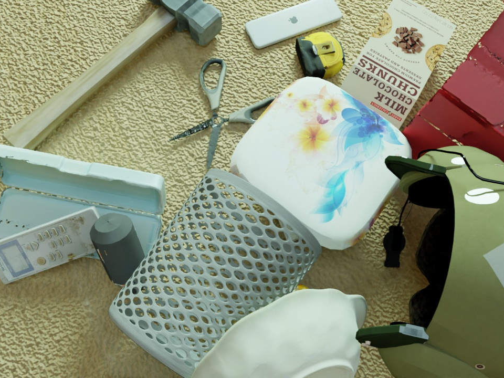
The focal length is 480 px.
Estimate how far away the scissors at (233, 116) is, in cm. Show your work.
Opposite edges: (226, 65), (169, 140)
Actual span across the view ≈ 12.8 cm
Apparent span = √((226 − 169)² + (140 − 65)²) = 94 px
Depth = focal length × actual span ÷ apparent span = 480 × 12.8 ÷ 94 = 65.4 cm
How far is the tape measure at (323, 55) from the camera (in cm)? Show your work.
Opposite edges: (297, 55), (344, 55)
Actual span across the view ≈ 6.8 cm
Apparent span = 344 − 297 = 47 px
Depth = focal length × actual span ÷ apparent span = 480 × 6.8 ÷ 47 = 69.4 cm
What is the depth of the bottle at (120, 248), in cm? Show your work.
Opposite edges: (101, 216), (130, 277)
Actual span across the view ≈ 7.6 cm
Apparent span = √((130 − 101)² + (277 − 216)²) = 68 px
Depth = focal length × actual span ÷ apparent span = 480 × 7.6 ÷ 68 = 53.6 cm
